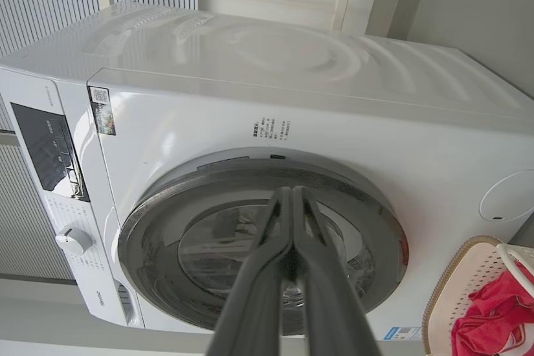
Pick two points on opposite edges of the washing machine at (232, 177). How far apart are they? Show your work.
Real size ≈ 81.6 cm
Edge pixels: (21, 150), (528, 215)
Size in pixels = √((528 - 21)² + (215 - 150)²) = 511 px
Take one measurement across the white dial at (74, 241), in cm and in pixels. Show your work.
Real size ≈ 5.5 cm
Edge pixels: (61, 229), (85, 251)
Size in pixels = √((85 - 61)² + (251 - 229)²) = 33 px
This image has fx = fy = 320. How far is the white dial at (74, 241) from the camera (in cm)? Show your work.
Depth = focal length × real size / size in pixels = 320 × 5.5 / 33 = 53.3 cm
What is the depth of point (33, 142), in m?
0.456
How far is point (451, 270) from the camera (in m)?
0.566
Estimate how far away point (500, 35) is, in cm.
68.8
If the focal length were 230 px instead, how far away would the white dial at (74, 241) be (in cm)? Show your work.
Depth = focal length × real size / size in pixels = 230 × 5.5 / 33 = 38.3 cm
